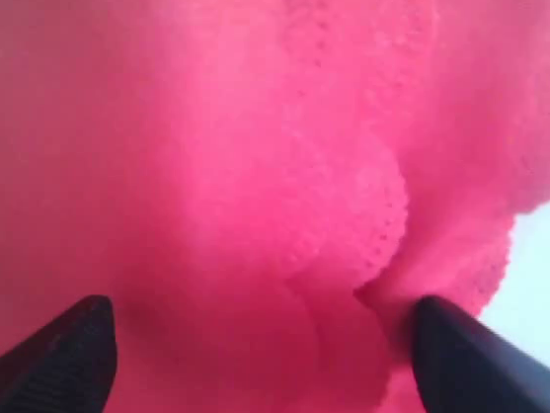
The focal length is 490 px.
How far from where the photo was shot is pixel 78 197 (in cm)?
11.7

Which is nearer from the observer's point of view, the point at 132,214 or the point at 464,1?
the point at 464,1

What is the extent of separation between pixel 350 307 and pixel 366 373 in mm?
17

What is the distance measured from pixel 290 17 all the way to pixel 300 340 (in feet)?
0.242

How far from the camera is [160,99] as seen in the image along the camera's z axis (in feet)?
0.341

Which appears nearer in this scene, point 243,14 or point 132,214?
point 243,14

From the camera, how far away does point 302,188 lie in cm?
10.8

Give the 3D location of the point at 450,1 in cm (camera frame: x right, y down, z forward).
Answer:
(3.3, -3.9, 9.3)

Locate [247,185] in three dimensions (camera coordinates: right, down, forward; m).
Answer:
(-0.006, -0.005, 0.108)

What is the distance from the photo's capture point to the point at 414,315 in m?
0.112

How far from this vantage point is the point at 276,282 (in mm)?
115

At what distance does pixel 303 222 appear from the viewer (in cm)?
11.0

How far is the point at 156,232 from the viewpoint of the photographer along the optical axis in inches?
4.56

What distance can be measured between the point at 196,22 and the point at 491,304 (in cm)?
9.2

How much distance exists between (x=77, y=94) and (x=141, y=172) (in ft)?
0.072

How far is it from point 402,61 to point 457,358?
57 mm

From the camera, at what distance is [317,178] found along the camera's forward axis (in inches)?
4.20

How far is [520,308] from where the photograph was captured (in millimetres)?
117

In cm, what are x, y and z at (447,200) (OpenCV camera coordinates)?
(3.8, -0.1, 10.7)
